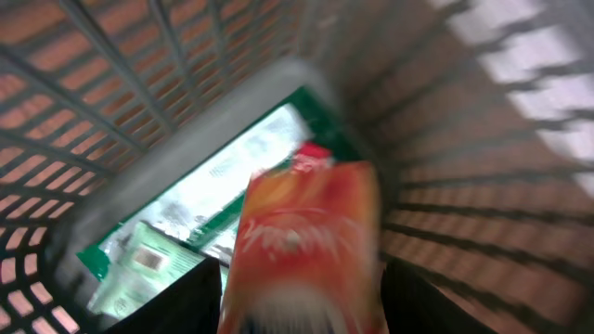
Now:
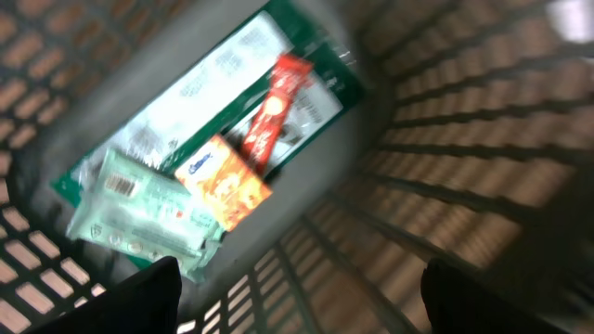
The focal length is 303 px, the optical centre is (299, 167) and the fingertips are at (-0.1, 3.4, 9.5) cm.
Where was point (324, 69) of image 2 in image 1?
[341, 155]
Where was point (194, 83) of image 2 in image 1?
[224, 162]
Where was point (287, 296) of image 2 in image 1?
out of view
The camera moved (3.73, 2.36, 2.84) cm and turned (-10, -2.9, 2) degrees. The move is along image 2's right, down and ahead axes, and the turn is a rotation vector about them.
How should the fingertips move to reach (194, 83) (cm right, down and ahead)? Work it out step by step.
In image 1: (224, 162)
Lens distortion: small
With the camera's turn undone = (224, 162) rotated by (10, 2.9, -2) degrees = (238, 111)
Shift in x = 238 - 194 = 44 px
Pixels from centre = 238 - 299 = -61 px
Depth = (focal length × move right - pixels from centre × move ahead) / shift = (303 × 3.73 - (-61) × 2.84) / 44 = (1130.19 - (-173.24)) / 44 = 1303.43 / 44 = 29.6 cm
Right of the camera = (x - centre x) × depth / focal length = (194 - 299) × 29.6 / 303 = -10.3 cm
Down from the camera = (y - centre y) × depth / focal length = (83 - 167) × 29.6 / 303 = -8.2 cm
Offset = (right, down, depth) - fingertips = (-10.3, -8.2, 29.6) - (-0.1, 3.4, 9.5) = (-10.2, -11.6, 20.1) cm
Would the fingertips close on that exact spot? no
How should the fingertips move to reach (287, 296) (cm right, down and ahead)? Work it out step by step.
In image 1: out of view, so can't triangulate
Depth ≈ 21.9 cm
Right of the camera = (x - centre x) × depth / focal length = (287 - 299) × 21.9 / 303 = -0.9 cm
Down from the camera = (y - centre y) × depth / focal length = (296 - 167) × 21.9 / 303 = 9.3 cm
Offset = (right, down, depth) - fingertips = (-0.9, 9.3, 21.9) - (-0.1, 3.4, 9.5) = (-0.8, 5.9, 12.4) cm
Would the fingertips close on that exact spot? no
